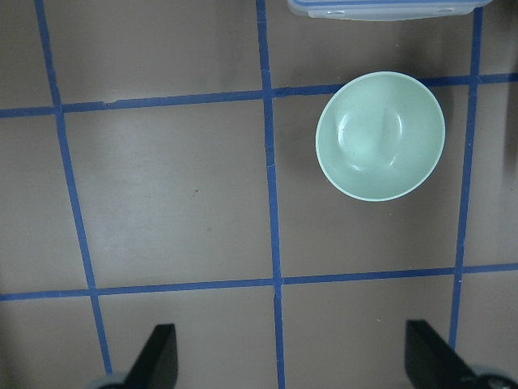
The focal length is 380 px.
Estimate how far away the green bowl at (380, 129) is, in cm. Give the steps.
Physical size ≈ 13.4 cm
Edges: (380, 72), (380, 200)
Size in the image = 200 − 72 = 128 px
Depth = focal length × physical size ÷ size in the image = 380 × 13.4 ÷ 128 = 39.8 cm
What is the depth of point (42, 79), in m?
0.428
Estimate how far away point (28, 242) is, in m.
0.481
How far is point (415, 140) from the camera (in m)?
0.421
